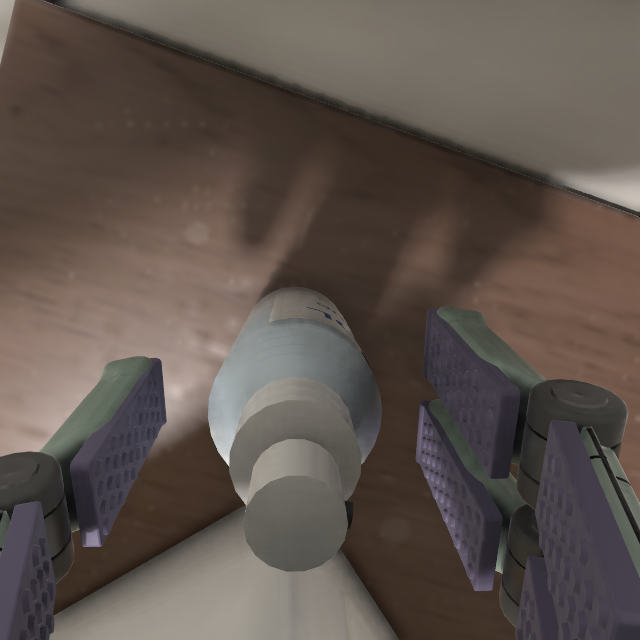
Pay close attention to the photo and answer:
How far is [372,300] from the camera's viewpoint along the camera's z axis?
21.4 centimetres

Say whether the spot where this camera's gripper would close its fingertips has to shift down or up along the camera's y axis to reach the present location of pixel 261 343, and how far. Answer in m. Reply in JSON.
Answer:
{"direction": "up", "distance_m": 0.018}

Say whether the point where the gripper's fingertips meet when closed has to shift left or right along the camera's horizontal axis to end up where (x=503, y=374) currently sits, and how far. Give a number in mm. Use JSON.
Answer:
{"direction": "right", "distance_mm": 40}

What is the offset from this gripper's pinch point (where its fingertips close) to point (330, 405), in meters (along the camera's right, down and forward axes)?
(0.008, -0.007, -0.029)

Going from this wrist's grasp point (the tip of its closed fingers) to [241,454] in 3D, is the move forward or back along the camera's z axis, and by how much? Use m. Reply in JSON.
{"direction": "back", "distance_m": 0.031}

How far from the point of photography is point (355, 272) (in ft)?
0.696

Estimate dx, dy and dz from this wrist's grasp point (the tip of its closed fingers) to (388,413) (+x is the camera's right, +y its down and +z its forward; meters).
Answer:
(0.034, 0.015, 0.094)

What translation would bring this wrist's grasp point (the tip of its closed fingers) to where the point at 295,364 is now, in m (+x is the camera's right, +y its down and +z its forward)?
(0.001, -0.014, -0.014)

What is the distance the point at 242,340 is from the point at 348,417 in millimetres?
38

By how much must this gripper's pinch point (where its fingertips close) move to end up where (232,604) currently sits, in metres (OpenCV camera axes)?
(-0.020, 0.063, 0.035)

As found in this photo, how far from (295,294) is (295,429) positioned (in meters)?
0.089

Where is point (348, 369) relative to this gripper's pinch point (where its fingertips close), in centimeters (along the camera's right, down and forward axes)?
(1.2, -1.2, -1.0)

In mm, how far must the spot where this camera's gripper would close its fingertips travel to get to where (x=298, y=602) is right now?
61

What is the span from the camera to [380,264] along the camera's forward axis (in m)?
0.212

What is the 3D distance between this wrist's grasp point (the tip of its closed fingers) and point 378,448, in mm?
105

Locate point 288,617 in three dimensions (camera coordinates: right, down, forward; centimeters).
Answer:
(-0.8, 7.9, 14.4)

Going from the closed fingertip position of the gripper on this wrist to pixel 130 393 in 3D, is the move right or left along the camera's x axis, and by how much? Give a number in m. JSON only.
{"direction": "left", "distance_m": 0.036}

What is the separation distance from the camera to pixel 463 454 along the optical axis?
0.394 feet

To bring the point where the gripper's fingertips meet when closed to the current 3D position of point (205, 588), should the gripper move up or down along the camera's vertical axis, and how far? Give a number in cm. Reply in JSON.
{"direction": "down", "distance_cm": 6.7}

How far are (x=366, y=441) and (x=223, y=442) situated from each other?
0.032m
